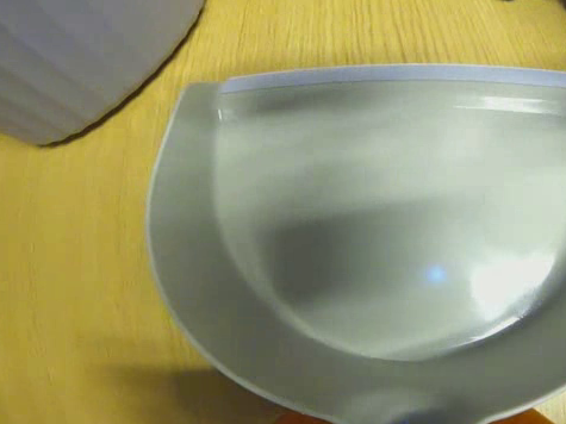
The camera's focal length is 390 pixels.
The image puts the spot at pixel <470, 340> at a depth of 12.4 cm.
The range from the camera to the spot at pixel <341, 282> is 14.8 cm.
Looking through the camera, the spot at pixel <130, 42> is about 18.5 cm away.
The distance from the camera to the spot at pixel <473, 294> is 12.9 cm.
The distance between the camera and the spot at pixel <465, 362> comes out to 11.5 cm.
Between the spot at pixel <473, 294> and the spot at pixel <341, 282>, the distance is 5.3 cm.
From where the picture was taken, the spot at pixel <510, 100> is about 13.6 cm away.
